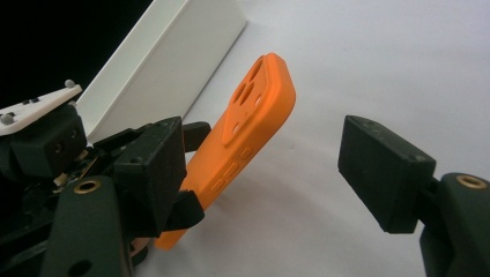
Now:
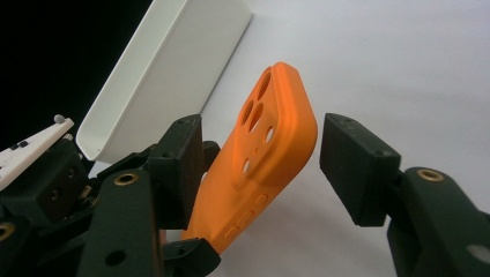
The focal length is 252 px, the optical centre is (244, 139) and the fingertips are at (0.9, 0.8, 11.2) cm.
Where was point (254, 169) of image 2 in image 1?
[242, 127]
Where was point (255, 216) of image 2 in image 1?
[240, 170]
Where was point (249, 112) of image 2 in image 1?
[241, 92]
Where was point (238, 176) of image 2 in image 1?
[228, 137]
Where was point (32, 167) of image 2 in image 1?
[40, 122]
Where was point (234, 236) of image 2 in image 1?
[219, 189]
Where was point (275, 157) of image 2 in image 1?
[260, 118]
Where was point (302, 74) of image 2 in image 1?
[288, 65]
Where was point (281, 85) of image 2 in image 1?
[270, 67]
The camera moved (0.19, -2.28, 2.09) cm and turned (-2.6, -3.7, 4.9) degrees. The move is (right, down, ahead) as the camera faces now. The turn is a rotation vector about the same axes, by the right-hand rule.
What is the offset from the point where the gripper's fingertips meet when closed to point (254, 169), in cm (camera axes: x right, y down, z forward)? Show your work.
In image 1: (242, 127)
Lens distortion: small
Corrected for the turn = (242, 127) rotated by (2.6, 3.7, -4.9) degrees = (257, 115)
Shift in y = 115 − 169 = -54 px
Pixels from centre = 115 − 139 = -24 px
Depth = (focal length × move down − pixels from centre × move ahead) / shift = (252 × (-2.28) − (-24) × 2.09) / (-54) = (-574.56 − (-50.16)) / (-54) = -524.4 / (-54) = 9.7 cm
Right of the camera = (x − centre x) × depth / focal length = (254 − 244) × 9.7 / 252 = 0.4 cm
Down from the camera = (y − centre y) × depth / focal length = (169 − 139) × 9.7 / 252 = 1.2 cm
Offset = (right, down, depth) − fingertips = (0.4, 1.2, 9.7) − (0.9, 0.8, 11.2) = (-0.5, 0.4, -1.5) cm
If I closed now, would that point be between the fingertips? yes
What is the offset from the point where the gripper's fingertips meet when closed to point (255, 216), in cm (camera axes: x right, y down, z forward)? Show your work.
In image 1: (240, 170)
Lens distortion: small
Corrected for the turn = (240, 170) rotated by (2.6, 3.7, -4.9) degrees = (258, 158)
Shift in y = 158 − 216 = -58 px
Pixels from centre = 158 − 139 = 19 px
Depth = (focal length × move down − pixels from centre × move ahead) / shift = (252 × (-2.28) − 19 × 2.09) / (-58) = (-574.56 − 39.71) / (-58) = -614.27 / (-58) = 10.6 cm
Right of the camera = (x − centre x) × depth / focal length = (255 − 244) × 10.6 / 252 = 0.5 cm
Down from the camera = (y − centre y) × depth / focal length = (216 − 139) × 10.6 / 252 = 3.2 cm
Offset = (right, down, depth) − fingertips = (0.5, 3.2, 10.6) − (0.9, 0.8, 11.2) = (-0.4, 2.4, -0.6) cm
If I closed now, would that point be between the fingertips? no
